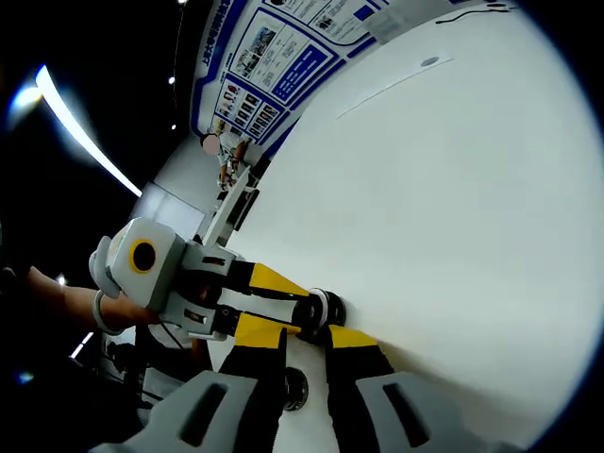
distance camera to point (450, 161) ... 0.12 m
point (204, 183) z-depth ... 3.90 m
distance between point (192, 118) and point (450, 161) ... 4.55 m
